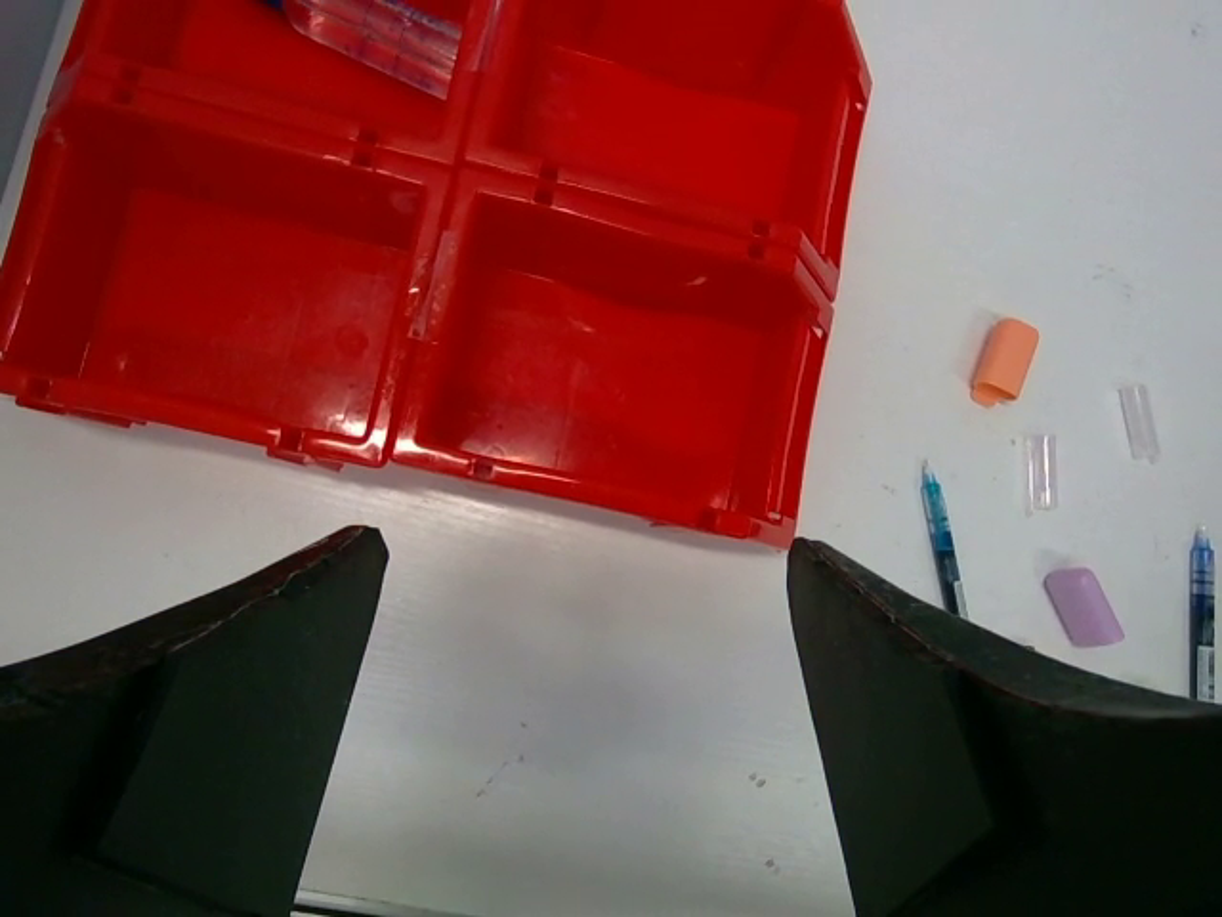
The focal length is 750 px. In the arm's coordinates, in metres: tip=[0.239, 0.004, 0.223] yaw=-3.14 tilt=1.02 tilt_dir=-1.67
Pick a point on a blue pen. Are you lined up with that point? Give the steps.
Blue pen: at (930, 491)
Going straight down, the gripper lands at: (528, 557)
Gap right in the picture ~ 0.206 m
Gap up in the picture ~ 0.036 m
Picture right, in the arm's axes = (cos(yaw), sin(yaw)) = (cos(-3.14), sin(-3.14)) = (-1.000, -0.002)
Picture up, in the arm's axes = (-sin(yaw), cos(yaw)) = (0.002, -1.000)
Move = gap right * picture right + gap up * picture up = 0.206 * (-1.000, -0.002) + 0.036 * (0.002, -1.000) = (-0.206, -0.036) m
Target = tip + move = (0.239, 0.004) + (-0.206, -0.036) = (0.033, -0.032) m
Distance to move = sqrt((-0.206)**2 + (-0.036)**2) = 0.209 m
Lined up (within 0.02 m)? 0.209 >= 0.02, so no
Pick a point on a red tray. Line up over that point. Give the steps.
Red tray: at (554, 277)
Going straight down, the gripper lands at: (528, 557)
Gap right in the picture ~ 0.008 m
Gap up in the picture ~ 0.134 m
Picture right, in the arm's axes = (cos(yaw), sin(yaw)) = (cos(-3.14), sin(-3.14)) = (-1.000, -0.002)
Picture up, in the arm's axes = (-sin(yaw), cos(yaw)) = (0.002, -1.000)
Move = gap right * picture right + gap up * picture up = 0.008 * (-1.000, -0.002) + 0.134 * (0.002, -1.000) = (-0.008, -0.134) m
Target = tip + move = (0.239, 0.004) + (-0.008, -0.134) = (0.231, -0.130) m
Distance to move = sqrt((-0.008)**2 + (-0.134)**2) = 0.134 m
Lined up before the move (within 0.02 m)? 0.134 >= 0.02, so no
